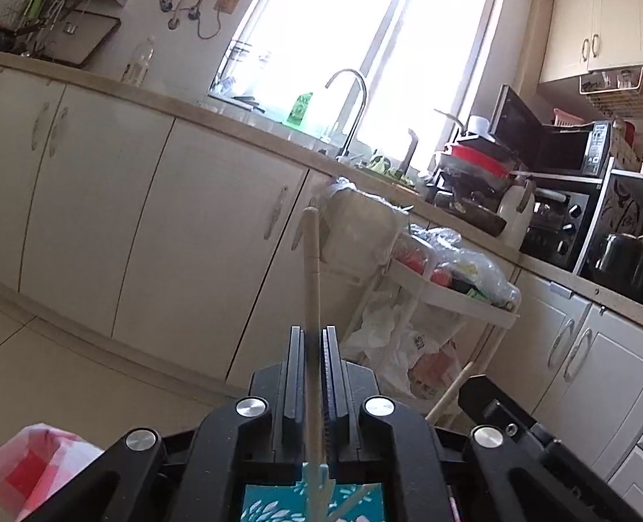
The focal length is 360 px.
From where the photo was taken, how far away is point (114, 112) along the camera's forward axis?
29.35 inches

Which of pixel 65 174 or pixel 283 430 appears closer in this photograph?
pixel 283 430

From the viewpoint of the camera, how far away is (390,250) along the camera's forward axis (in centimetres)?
79.0

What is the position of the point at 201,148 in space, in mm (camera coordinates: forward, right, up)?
(815, -296, 279)

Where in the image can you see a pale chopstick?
[312,277]

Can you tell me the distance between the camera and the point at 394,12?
135.2 cm

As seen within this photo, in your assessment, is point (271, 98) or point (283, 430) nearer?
point (283, 430)

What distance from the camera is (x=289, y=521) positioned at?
150 millimetres

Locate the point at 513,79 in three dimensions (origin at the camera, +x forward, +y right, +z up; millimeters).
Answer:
(1409, 971, 892)

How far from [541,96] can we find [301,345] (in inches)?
74.89

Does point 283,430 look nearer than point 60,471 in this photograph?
Yes

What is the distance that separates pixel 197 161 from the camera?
2.696 feet

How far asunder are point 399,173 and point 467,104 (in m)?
0.810

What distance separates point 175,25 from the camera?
1.125 metres

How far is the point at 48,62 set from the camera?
0.655 m

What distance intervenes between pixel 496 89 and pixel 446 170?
61.2cm

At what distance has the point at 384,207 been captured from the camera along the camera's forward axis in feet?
2.530

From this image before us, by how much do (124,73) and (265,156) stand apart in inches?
31.74
